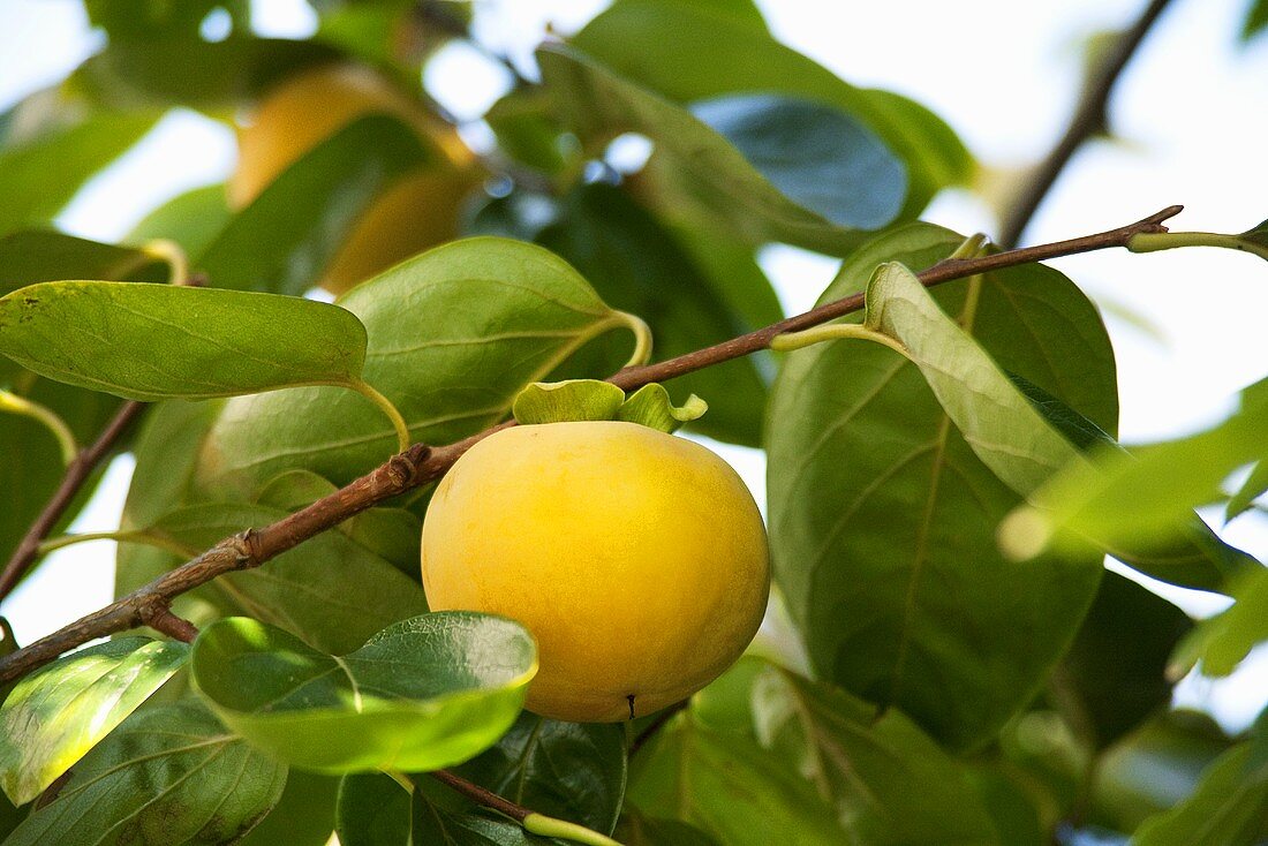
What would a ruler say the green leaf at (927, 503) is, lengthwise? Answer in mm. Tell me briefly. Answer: Around 122 mm long.
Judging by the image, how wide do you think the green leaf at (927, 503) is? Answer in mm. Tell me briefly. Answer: Best guess: 84 mm.
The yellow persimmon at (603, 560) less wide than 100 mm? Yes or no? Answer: Yes.
